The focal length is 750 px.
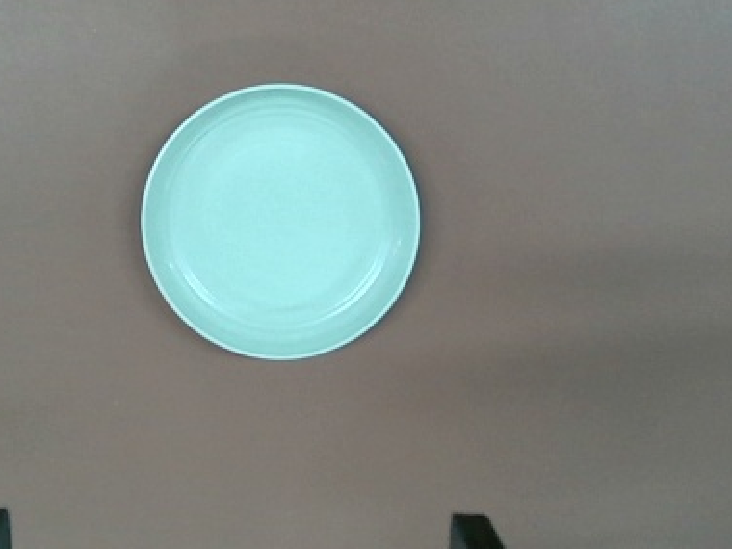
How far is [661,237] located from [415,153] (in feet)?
0.647

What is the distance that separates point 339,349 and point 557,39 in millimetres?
276

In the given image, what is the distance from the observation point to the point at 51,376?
560mm

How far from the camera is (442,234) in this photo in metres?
0.565

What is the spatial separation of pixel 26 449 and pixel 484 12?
1.581ft

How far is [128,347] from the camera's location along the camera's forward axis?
56.1 cm

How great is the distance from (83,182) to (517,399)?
371mm

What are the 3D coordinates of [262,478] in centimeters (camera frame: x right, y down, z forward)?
(-8.3, 16.3, 59.5)

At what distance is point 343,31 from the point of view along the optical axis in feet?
1.726

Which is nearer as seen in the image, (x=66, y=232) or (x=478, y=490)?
(x=66, y=232)

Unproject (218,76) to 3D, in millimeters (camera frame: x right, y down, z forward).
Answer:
(-106, -142, 524)

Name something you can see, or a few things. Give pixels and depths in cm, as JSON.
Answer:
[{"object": "green plate", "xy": [278, 224], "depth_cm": 54.7}]

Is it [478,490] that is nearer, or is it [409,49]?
[409,49]

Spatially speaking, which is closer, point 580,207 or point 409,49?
point 409,49

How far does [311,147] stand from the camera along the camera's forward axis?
536 mm

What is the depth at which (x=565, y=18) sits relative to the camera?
0.540 meters

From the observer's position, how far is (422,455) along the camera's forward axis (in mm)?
602

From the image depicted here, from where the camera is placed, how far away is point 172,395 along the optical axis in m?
0.573
